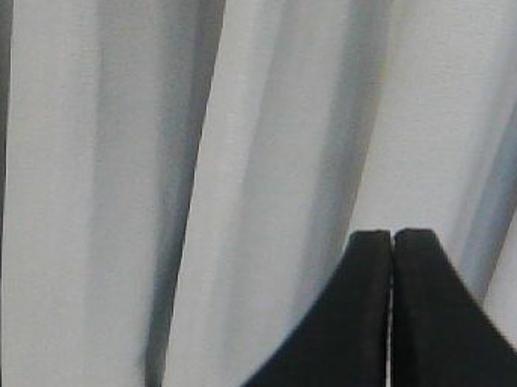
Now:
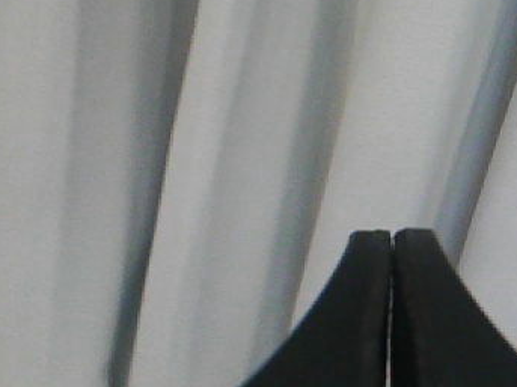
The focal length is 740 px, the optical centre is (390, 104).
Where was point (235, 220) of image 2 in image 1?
[266, 222]
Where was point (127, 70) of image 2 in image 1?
[152, 73]
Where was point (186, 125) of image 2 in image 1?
[213, 131]
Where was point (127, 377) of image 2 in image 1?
[163, 365]
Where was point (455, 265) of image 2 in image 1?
[492, 265]
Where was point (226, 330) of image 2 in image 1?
[259, 325]
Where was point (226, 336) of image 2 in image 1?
[260, 330]
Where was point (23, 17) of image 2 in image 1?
[43, 24]
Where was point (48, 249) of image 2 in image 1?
[80, 250]
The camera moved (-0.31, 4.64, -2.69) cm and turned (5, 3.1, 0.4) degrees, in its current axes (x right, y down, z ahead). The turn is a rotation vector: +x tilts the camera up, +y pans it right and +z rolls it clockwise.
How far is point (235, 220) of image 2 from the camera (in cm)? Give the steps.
Same point in image 1: (266, 222)
Lens distortion: small
With the camera's turn undone = (266, 222) rotated by (-5, -3.1, -0.4) degrees = (223, 292)
Shift in y = 292 - 220 = 72 px
Pixels from centre = 292 - 104 = 188 px
Depth = (focal length * move down - pixels from centre * move ahead) / shift = (740 * 4.64 - 188 * (-2.69)) / 72 = (3433.6 - (-505.72)) / 72 = 3939.32 / 72 = 54.7 cm
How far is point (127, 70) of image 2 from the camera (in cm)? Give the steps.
Same point in image 1: (152, 73)
Lens distortion: small
With the camera's turn undone = (152, 73) rotated by (-5, -3.1, -0.4) degrees = (107, 139)
Shift in y = 139 - 70 = 69 px
Pixels from centre = 139 - 104 = 35 px
Depth = (focal length * move down - pixels from centre * move ahead) / shift = (740 * 4.64 - 35 * (-2.69)) / 69 = (3433.6 - (-94.15)) / 69 = 3527.75 / 69 = 51.1 cm
